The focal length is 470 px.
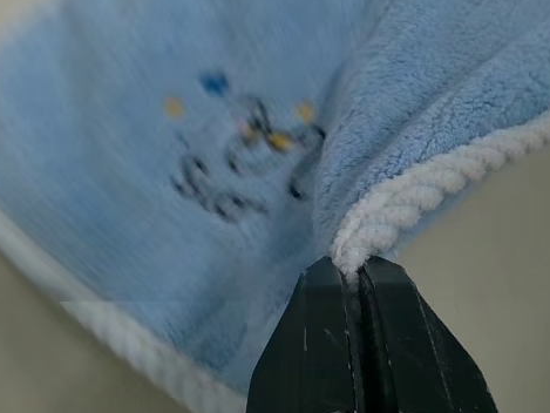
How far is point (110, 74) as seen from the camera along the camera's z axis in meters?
0.156

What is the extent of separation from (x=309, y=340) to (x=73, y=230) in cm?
9.9

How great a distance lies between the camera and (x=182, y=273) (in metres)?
0.132

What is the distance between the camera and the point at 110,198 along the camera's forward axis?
14.4 cm

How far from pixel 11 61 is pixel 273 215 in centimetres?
10.1

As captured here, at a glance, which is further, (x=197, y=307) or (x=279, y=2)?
(x=279, y=2)

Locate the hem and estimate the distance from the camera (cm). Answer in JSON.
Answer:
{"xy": [398, 211], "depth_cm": 9.4}

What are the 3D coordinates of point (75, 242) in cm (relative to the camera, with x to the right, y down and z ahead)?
(-5.9, 1.1, 13.9)

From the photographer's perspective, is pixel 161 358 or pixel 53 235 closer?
pixel 161 358

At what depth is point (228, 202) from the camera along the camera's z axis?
14.2cm

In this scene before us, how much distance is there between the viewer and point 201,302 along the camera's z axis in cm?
12.7

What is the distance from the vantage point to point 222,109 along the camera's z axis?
15.5 centimetres

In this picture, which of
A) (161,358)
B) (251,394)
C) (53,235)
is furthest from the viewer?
(53,235)

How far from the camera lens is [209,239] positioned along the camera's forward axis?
0.137 meters

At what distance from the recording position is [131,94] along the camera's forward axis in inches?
6.16

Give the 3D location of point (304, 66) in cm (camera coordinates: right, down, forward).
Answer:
(1.0, -4.6, 15.3)

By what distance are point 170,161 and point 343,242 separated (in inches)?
3.10
